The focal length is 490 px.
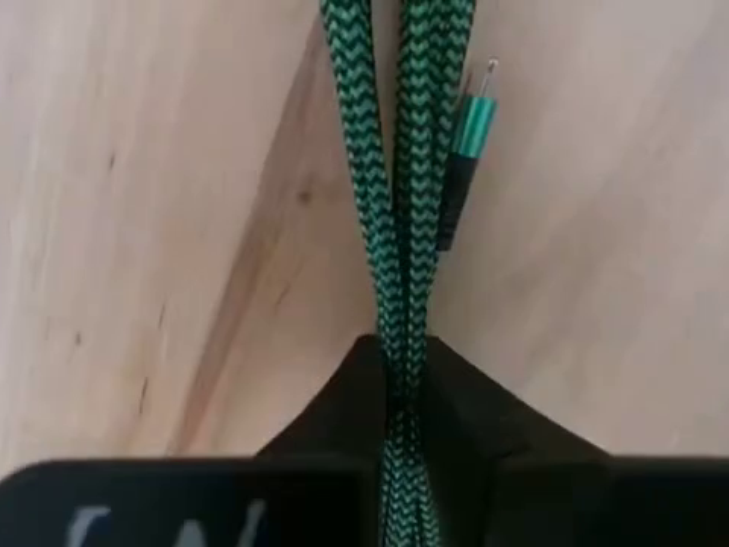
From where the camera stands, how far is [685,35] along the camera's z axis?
0.272 ft

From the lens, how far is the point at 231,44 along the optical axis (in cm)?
8.5

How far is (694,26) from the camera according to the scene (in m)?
0.083

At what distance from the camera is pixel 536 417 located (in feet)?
0.230

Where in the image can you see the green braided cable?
[391, 228]

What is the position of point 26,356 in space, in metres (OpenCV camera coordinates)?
(-0.073, 0.018, 0.104)

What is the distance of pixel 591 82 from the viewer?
86 mm

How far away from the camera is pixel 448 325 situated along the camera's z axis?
0.100 metres

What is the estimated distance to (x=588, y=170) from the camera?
0.295ft

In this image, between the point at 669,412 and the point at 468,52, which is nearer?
the point at 468,52

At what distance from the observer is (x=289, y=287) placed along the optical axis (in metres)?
0.098

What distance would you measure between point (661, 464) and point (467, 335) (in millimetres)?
64

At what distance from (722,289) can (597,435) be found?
0.128 ft

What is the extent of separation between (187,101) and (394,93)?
1.46 inches

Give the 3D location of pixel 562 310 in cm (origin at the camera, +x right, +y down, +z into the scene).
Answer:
(4.0, 0.7, 9.8)
